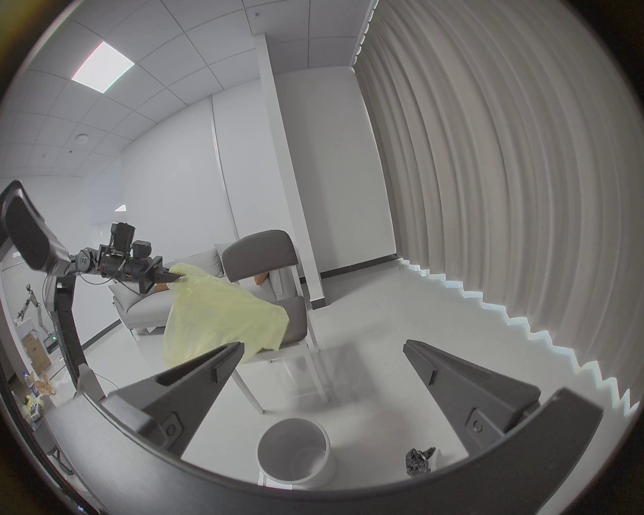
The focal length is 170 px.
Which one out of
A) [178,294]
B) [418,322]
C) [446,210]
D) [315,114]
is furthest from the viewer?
[315,114]

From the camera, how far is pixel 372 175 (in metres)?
2.086

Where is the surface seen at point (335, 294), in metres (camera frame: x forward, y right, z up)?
(1.799, 0.143, -0.380)

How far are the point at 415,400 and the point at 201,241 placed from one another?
2.679 m

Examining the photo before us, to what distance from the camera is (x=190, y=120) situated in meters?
1.715

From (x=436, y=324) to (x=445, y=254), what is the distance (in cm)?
65.5

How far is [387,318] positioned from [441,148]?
54.64 inches

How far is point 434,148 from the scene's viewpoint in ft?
3.573

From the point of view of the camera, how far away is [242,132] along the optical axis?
1.840 m

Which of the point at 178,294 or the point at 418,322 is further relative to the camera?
the point at 418,322

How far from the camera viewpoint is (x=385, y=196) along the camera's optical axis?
7.057ft

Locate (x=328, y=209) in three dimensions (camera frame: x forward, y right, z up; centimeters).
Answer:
(213.0, 9.0, 60.3)

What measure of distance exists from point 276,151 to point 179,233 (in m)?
1.876

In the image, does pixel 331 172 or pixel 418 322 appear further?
pixel 331 172

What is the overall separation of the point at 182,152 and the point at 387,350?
3237 millimetres

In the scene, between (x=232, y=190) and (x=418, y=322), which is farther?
(x=232, y=190)

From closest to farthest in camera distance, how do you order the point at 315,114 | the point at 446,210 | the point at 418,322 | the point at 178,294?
the point at 178,294 → the point at 418,322 → the point at 446,210 → the point at 315,114

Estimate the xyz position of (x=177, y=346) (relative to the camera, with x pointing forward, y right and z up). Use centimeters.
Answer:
(28.5, -31.4, -19.3)

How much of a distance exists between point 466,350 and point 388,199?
76.01 inches

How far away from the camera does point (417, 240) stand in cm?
173.4

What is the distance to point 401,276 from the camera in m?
1.829

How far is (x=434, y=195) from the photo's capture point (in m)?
1.317

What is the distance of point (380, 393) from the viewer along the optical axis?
661mm
